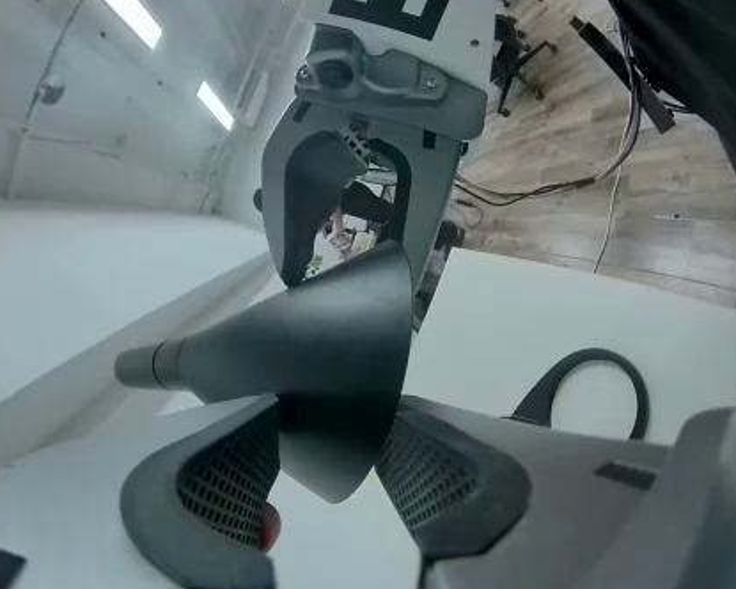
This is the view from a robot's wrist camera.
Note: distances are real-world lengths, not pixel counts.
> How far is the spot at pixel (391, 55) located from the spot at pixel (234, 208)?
Just about 4691 mm.
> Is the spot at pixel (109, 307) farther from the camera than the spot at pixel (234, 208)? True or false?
False.
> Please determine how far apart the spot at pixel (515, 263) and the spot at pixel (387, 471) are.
That's roughly 450 mm.
